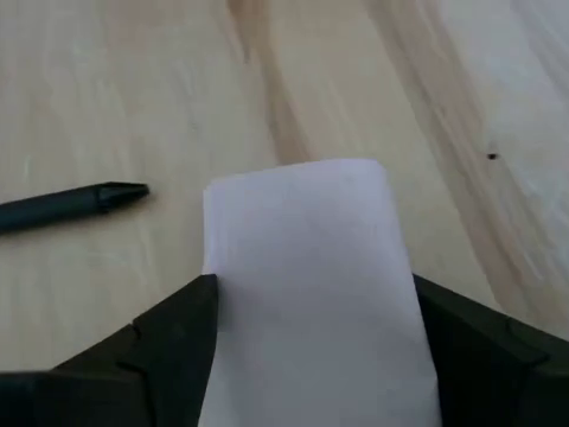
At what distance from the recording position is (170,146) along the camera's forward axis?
0.420 ft

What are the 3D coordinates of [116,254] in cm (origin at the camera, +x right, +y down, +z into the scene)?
(-5.4, 1.3, 11.9)

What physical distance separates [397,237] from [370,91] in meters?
0.057

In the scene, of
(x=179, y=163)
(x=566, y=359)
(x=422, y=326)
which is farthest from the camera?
(x=179, y=163)

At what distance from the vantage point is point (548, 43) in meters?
0.134

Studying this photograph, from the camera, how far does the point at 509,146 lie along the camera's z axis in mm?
125

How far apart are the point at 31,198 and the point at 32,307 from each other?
0.114 ft

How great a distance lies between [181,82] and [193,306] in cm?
8.6

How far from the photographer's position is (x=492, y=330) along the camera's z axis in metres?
0.070

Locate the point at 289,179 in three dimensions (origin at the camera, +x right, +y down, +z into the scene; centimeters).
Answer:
(0.1, -0.9, 10.7)

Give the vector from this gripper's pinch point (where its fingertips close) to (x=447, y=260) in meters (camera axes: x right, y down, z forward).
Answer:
(0.044, -0.006, 0.007)

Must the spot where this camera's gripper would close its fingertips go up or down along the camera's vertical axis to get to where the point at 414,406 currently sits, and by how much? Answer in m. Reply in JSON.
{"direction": "down", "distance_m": 0.021}

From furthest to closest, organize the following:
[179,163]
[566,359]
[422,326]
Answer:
[179,163]
[422,326]
[566,359]

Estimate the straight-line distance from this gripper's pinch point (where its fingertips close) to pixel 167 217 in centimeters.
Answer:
4.8

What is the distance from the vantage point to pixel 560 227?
0.119 meters

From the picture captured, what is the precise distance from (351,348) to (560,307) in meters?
0.069

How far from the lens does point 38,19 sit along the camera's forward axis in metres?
0.142

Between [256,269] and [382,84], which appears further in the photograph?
[382,84]

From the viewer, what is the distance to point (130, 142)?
0.129 meters

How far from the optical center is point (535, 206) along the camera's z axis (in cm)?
12.0

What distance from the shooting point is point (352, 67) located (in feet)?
0.439

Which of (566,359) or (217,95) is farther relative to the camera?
(217,95)

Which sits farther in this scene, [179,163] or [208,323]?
[179,163]

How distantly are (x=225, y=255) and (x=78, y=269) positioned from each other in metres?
0.053

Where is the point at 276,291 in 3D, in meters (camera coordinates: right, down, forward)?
(-0.002, 0.019, 0.095)

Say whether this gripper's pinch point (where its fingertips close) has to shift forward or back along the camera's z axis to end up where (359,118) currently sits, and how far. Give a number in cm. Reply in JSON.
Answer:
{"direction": "forward", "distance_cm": 1.9}
